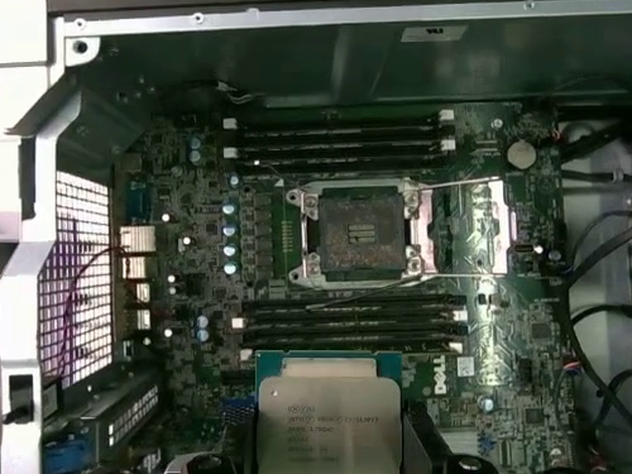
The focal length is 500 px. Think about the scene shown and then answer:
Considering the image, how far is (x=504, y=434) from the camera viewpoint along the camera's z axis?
1.147ft

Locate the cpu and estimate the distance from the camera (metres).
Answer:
(326, 427), 0.151 metres

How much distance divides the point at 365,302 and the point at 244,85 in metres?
0.164

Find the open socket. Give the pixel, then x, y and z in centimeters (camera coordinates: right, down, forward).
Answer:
[354, 230], at (2.7, -0.4, 35.0)

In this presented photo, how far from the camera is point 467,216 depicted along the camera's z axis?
1.162 feet

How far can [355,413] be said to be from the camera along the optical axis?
0.496 feet

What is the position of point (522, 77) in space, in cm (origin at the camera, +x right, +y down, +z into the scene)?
(12.6, -9.8, 30.8)

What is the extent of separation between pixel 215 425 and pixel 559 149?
12.17 inches

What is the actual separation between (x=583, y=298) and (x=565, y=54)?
0.182 m

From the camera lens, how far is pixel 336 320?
34.7 centimetres

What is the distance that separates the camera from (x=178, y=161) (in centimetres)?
35.2

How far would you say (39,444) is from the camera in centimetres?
19.8

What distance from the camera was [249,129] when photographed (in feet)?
1.146

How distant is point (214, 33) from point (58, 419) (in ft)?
0.620

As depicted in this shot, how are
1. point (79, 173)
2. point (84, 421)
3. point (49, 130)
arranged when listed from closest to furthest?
point (49, 130)
point (84, 421)
point (79, 173)

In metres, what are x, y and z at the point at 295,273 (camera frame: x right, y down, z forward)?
(-0.015, 0.025, 0.349)

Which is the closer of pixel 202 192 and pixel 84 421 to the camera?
pixel 84 421

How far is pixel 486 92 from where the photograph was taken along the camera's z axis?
0.342 meters
